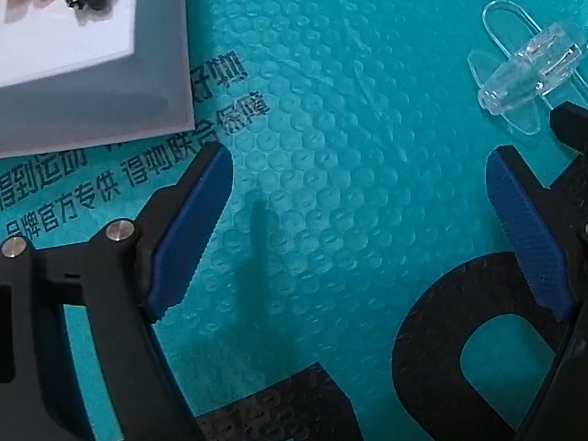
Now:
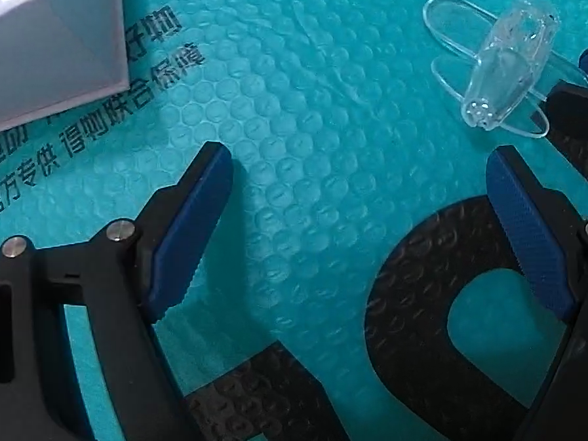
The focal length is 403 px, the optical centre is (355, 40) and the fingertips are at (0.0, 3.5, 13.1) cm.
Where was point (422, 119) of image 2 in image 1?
[460, 180]
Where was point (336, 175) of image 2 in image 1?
[382, 228]
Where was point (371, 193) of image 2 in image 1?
[410, 244]
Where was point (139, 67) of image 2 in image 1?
[204, 109]
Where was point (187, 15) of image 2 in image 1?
[252, 63]
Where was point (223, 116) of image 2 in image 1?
[284, 166]
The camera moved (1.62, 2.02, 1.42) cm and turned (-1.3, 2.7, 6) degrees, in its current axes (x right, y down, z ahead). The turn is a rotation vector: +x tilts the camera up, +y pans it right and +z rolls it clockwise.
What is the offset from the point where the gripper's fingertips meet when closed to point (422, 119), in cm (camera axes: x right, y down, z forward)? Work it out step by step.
In image 1: (460, 180)
Lens distortion: too large to triangulate
Depth ≈ 13.3 cm
Right of the camera = (x - centre x) * depth / focal length = (422 - 355) * 13.3 / 403 = 2.2 cm
Down from the camera = (y - centre y) * depth / focal length = (119 - 40) * 13.3 / 403 = 2.6 cm
Offset = (right, down, depth) - fingertips = (2.2, 2.6, 13.3) - (0.0, 3.5, 13.1) = (2.2, -0.9, 0.2) cm
Between the fingers? maybe
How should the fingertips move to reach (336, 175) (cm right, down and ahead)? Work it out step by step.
In image 1: (382, 228)
Lens distortion: too large to triangulate
Depth ≈ 12.1 cm
Right of the camera = (x - centre x) * depth / focal length = (336 - 355) * 12.1 / 403 = -0.6 cm
Down from the camera = (y - centre y) * depth / focal length = (175 - 40) * 12.1 / 403 = 4.1 cm
Offset = (right, down, depth) - fingertips = (-0.6, 4.1, 12.1) - (0.0, 3.5, 13.1) = (-0.6, 0.6, -1.0) cm
Between the fingers? yes
